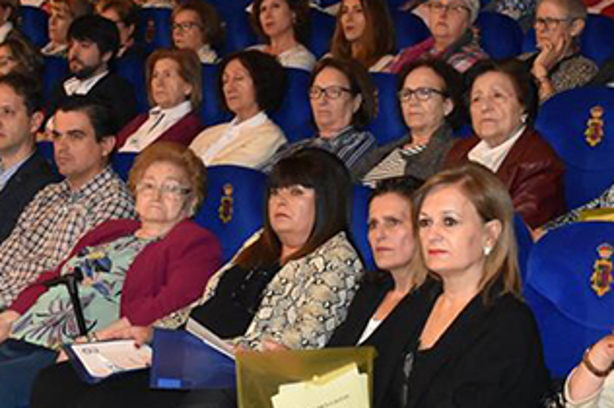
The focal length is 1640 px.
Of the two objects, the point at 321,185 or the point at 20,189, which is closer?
the point at 321,185

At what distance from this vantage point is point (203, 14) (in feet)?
20.1

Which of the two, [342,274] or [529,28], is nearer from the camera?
[342,274]

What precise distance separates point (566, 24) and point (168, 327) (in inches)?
72.6

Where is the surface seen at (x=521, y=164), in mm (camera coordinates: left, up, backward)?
(-535, 98, -4149)

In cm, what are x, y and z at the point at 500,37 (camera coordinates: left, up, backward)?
(-67, 58, -580)

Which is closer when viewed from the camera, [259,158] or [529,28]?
[259,158]

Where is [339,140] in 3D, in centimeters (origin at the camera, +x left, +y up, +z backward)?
(-9, 18, -468)

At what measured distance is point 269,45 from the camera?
6099mm

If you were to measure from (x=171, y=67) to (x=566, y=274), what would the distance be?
8.15ft

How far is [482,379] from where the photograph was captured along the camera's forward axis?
2.98 m

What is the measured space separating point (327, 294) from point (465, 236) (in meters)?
0.52

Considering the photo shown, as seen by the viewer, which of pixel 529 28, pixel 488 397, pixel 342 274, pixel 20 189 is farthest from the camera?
pixel 529 28

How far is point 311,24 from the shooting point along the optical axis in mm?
6137

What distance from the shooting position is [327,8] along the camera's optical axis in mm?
7146

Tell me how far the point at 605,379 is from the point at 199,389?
0.88 m

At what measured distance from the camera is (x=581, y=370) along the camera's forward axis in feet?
9.44

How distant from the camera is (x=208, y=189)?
434 centimetres

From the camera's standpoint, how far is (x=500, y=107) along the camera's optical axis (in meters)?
4.21

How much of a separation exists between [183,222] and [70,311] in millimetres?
369

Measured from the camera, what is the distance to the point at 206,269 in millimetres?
4013

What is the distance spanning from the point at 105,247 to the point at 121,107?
6.29 ft

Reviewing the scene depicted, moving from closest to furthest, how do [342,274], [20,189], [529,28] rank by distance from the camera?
[342,274]
[20,189]
[529,28]
